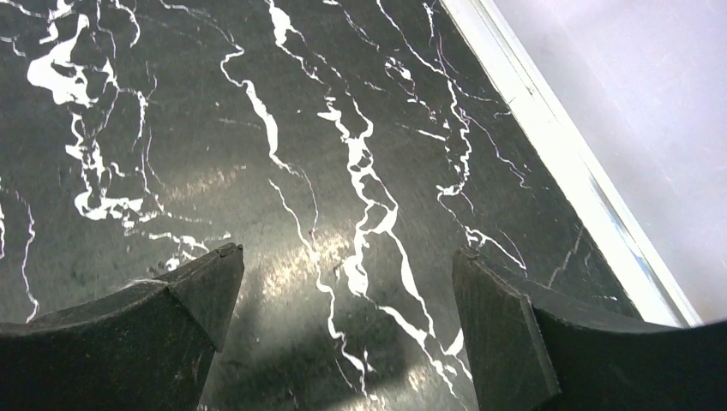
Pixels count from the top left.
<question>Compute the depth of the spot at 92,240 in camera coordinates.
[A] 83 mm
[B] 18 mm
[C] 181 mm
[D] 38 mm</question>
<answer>[C]</answer>
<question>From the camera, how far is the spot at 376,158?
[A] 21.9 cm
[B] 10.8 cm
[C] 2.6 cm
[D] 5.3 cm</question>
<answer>[A]</answer>
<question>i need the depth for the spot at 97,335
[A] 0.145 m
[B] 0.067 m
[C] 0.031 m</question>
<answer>[B]</answer>
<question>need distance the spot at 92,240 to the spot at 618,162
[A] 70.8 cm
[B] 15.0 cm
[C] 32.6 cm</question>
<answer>[C]</answer>
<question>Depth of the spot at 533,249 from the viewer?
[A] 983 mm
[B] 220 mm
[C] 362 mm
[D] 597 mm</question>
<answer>[B]</answer>
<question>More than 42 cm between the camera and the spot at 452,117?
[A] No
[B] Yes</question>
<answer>[A]</answer>
